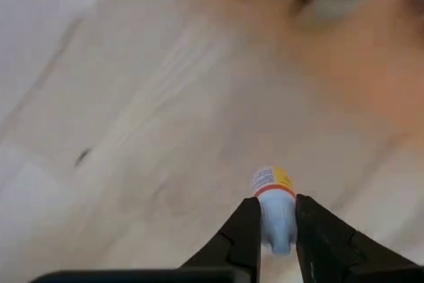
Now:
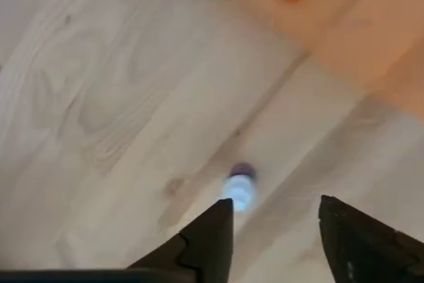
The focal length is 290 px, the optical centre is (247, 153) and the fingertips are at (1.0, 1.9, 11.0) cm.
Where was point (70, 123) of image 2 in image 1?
[159, 203]
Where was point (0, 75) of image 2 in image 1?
[89, 157]
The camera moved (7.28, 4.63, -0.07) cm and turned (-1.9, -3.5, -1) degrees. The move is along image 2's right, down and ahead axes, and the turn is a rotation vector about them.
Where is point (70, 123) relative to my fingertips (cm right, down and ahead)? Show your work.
In image 1: (159, 203)
Lens distortion: small
Corrected for the turn = (159, 203) rotated by (1.9, 3.5, 1) degrees = (178, 191)
Disparity in x = 178 - 70 = 108 px
Pixels from centre = 178 - 247 = -69 px
Depth = (focal length × move right - pixels from centre × move ahead) / disparity = (290 × 7.28 - (-69) × (-0.07)) / 108 = (2111.2 - 4.83) / 108 = 2106.37 / 108 = 19.5 cm
Right of the camera = (x - centre x) × depth / focal length = (70 - 247) × 19.5 / 290 = -11.9 cm
Down from the camera = (y - centre y) × depth / focal length = (123 - 153) × 19.5 / 290 = -2.0 cm
Offset = (right, down, depth) - fingertips = (-11.9, -2.0, 19.5) - (1.0, 1.9, 11.0) = (-12.9, -3.9, 8.5) cm
Between the fingers? no
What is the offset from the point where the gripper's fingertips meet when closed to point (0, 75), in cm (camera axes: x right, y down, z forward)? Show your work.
In image 1: (89, 157)
Lens distortion: small
Corrected for the turn = (89, 157) rotated by (1.9, 3.5, 1) degrees = (111, 145)
Disparity in x = 111 - 0 = 111 px
Pixels from centre = 111 - 247 = -136 px
Depth = (focal length × move right - pixels from centre × move ahead) / disparity = (290 × 7.28 - (-136) × (-0.07)) / 111 = (2111.2 - 9.52) / 111 = 2101.68 / 111 = 18.9 cm
Right of the camera ≈ -16.3 cm
Down from the camera ≈ -5.2 cm
Offset = (right, down, depth) - fingertips = (-16.3, -5.2, 18.9) - (1.0, 1.9, 11.0) = (-17.3, -7.1, 7.9) cm
Between the fingers? no
